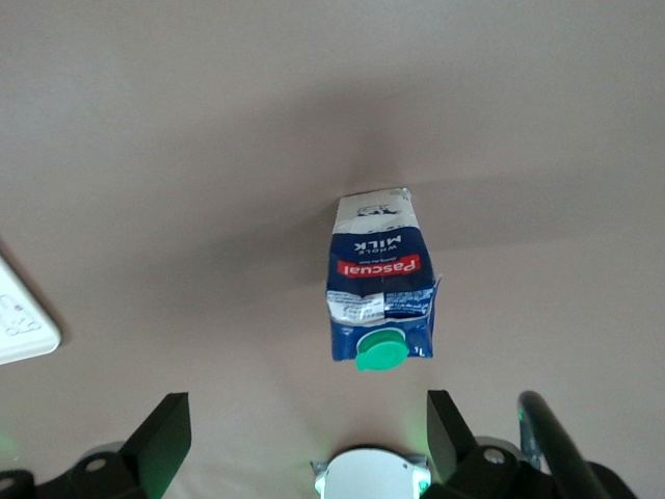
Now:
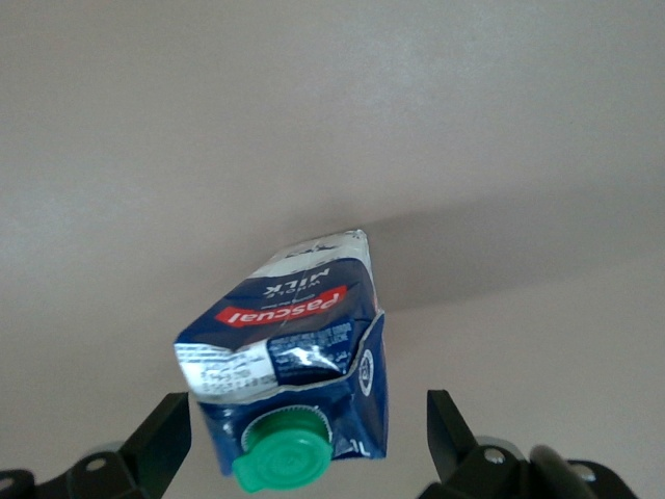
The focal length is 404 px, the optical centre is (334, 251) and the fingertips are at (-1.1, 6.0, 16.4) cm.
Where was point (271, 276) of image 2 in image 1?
[353, 232]
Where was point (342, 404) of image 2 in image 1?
[417, 329]
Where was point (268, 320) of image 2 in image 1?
[369, 274]
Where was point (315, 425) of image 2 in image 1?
[401, 339]
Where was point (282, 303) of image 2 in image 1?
[373, 260]
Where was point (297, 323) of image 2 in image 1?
[395, 282]
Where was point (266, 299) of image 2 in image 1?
[359, 255]
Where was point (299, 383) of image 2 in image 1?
[397, 317]
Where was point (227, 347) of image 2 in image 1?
[358, 295]
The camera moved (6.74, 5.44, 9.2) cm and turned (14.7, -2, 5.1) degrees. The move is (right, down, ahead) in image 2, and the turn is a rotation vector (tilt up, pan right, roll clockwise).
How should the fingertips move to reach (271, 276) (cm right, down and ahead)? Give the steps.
Same point in image 1: (353, 232)
Lens distortion: small
Without the rotation = (353, 232) rotated by (-14.7, 2, -5.1) degrees = (371, 335)
Parallax in x = 371 - 271 = 100 px
Pixels from centre = 371 - 334 = 37 px
Depth = (focal length * move right - pixels from centre * move ahead) / parallax = (404 * 6.74 - 37 * 9.2) / 100 = (2722.96 - 340.4) / 100 = 2382.56 / 100 = 23.8 cm
Right of the camera = (x - centre x) * depth / focal length = (271 - 334) * 23.8 / 404 = -3.7 cm
Down from the camera = (y - centre y) * depth / focal length = (276 - 251) * 23.8 / 404 = 1.5 cm
From the fingertips = (right, down, depth) - fingertips = (-3.7, 1.5, 23.8) - (-1.1, 6.0, 16.4) = (-2.6, -4.5, 7.4) cm
Between the fingers? no
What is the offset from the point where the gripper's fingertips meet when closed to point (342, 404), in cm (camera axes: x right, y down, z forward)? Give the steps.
Same point in image 1: (417, 329)
Lens distortion: small
Without the rotation = (417, 329) rotated by (-14.7, 2, -5.1) degrees = (452, 436)
Parallax in x = 452 - 342 = 110 px
Pixels from centre = 452 - 334 = 118 px
Depth = (focal length * move right - pixels from centre * move ahead) / parallax = (404 * 6.74 - 118 * 9.2) / 110 = (2722.96 - 1085.6) / 110 = 1637.36 / 110 = 14.9 cm
Right of the camera = (x - centre x) * depth / focal length = (342 - 334) * 14.9 / 404 = 0.3 cm
Down from the camera = (y - centre y) * depth / focal length = (404 - 251) * 14.9 / 404 = 5.6 cm
From the fingertips = (right, down, depth) - fingertips = (0.3, 5.6, 14.9) - (-1.1, 6.0, 16.4) = (1.4, -0.4, -1.5) cm
Between the fingers? yes
